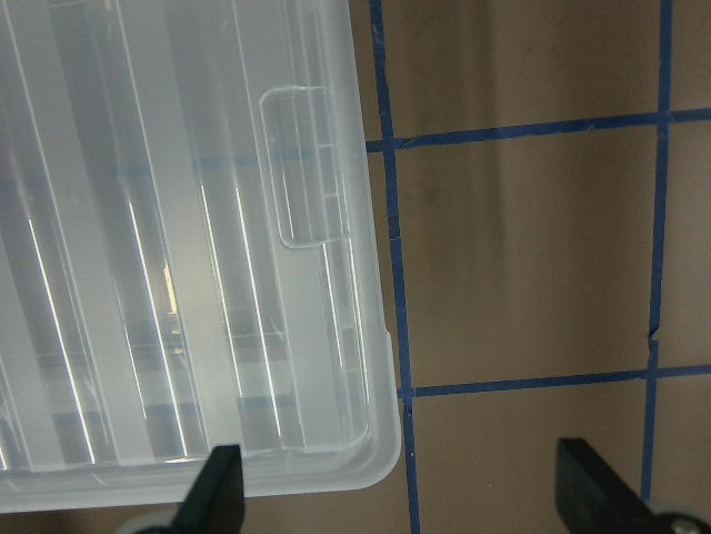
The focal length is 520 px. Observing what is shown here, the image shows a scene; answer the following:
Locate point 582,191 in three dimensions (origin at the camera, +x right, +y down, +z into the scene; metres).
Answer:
(0.199, -0.066, 0.457)

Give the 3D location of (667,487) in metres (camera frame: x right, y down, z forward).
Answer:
(0.318, 0.227, 0.528)

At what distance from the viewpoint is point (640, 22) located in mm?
423

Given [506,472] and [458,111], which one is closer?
[458,111]

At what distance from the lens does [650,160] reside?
44.9 centimetres

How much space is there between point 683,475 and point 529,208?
32.6cm

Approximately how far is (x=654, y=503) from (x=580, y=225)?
308 mm

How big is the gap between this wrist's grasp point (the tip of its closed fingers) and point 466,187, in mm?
335

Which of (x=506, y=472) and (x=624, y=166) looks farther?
(x=506, y=472)

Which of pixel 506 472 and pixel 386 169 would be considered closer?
pixel 386 169

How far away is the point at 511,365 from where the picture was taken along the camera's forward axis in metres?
0.498

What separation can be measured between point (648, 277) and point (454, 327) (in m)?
0.182

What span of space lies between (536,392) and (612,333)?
0.299 feet

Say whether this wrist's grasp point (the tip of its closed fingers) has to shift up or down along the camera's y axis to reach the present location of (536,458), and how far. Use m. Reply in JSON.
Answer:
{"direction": "down", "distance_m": 0.136}

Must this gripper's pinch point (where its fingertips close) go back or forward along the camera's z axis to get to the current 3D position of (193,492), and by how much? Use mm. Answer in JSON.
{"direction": "back", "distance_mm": 41}

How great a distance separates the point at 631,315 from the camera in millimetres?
484

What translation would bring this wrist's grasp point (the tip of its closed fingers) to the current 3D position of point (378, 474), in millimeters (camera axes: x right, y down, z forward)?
(2, 77, 176)

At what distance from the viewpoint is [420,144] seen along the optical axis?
45.0 centimetres

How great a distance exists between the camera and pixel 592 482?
0.400ft

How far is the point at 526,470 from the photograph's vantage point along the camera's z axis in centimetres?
52.6

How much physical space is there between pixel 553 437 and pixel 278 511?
0.294 metres

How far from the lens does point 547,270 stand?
0.475m

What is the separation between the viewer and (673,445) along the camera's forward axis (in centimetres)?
51.6

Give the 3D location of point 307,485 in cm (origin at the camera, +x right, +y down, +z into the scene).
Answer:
(-3.4, 14.5, 34.3)

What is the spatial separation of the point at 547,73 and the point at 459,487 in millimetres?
406
